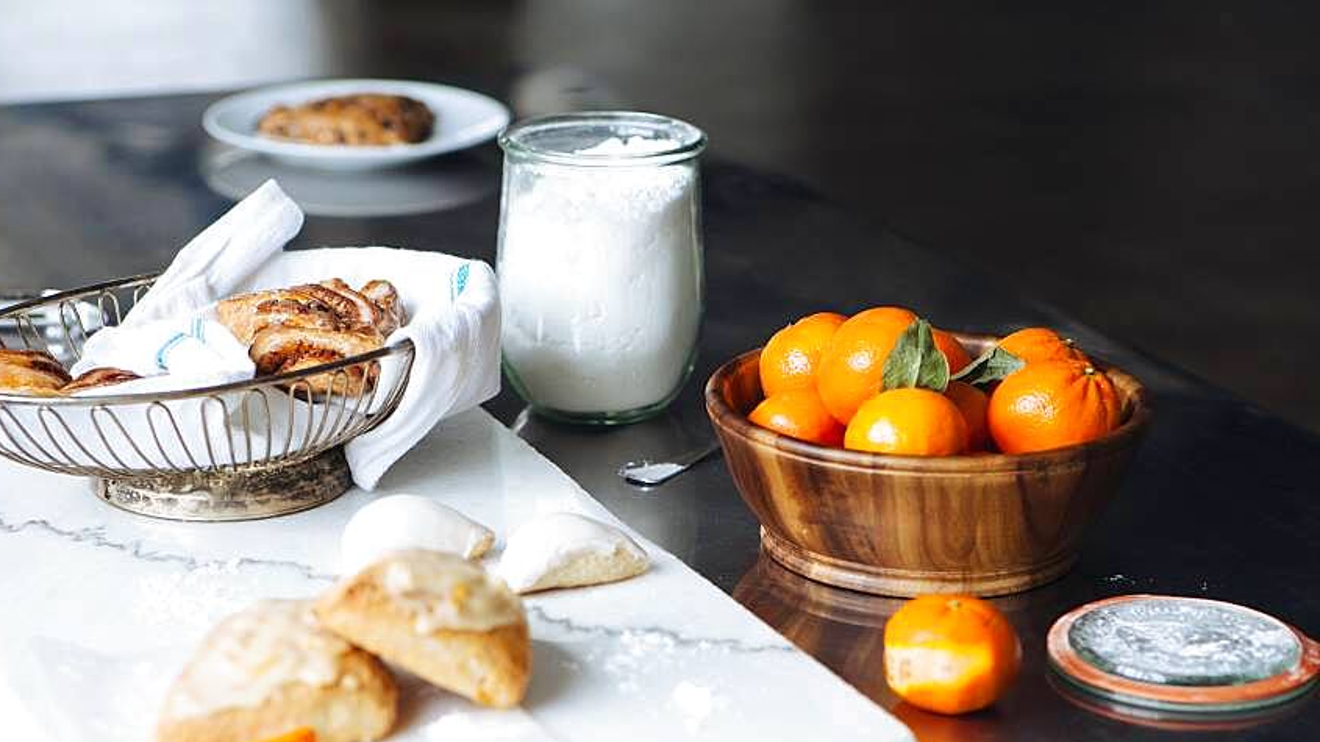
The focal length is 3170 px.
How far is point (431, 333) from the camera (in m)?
1.366
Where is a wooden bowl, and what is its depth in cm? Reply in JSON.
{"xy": [919, 500], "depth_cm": 125.7}
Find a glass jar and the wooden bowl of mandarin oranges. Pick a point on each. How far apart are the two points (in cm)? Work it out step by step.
Glass jar: at (600, 263), depth ≈ 147.5 cm
Wooden bowl of mandarin oranges: at (925, 452), depth ≈ 125.9 cm
Gap across the image ≈ 15.5 cm
Depth gap = 147.5 - 125.9 = 21.6 cm
Straight-line distance = sqrt(gap across the image^2 + depth gap^2) = sqrt(15.5^2 + 21.6^2) = 26.6 cm
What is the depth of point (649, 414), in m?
1.536
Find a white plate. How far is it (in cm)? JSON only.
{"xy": [441, 102], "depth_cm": 216.9}
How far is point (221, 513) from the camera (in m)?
1.357
